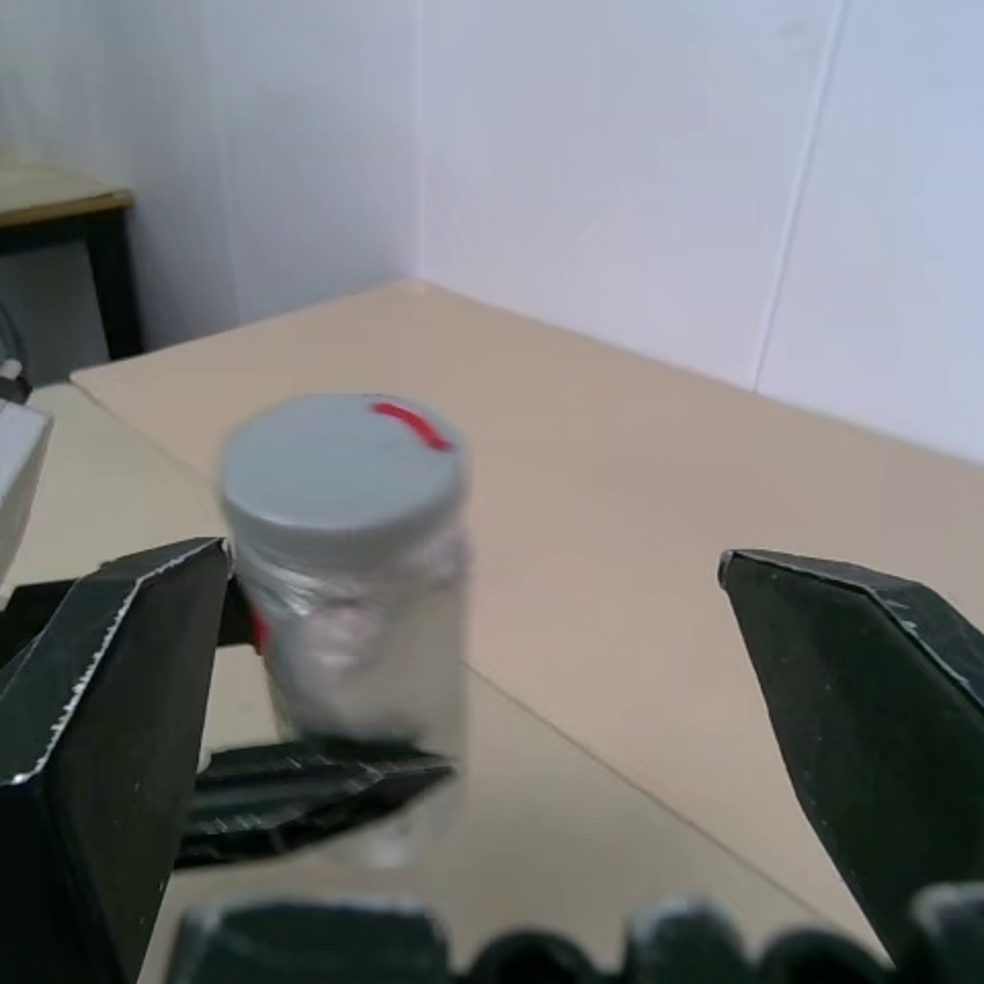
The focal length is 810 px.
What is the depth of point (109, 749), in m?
0.066
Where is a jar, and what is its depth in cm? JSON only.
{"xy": [353, 603], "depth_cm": 14.7}
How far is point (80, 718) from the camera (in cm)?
6.2
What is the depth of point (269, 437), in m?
0.158
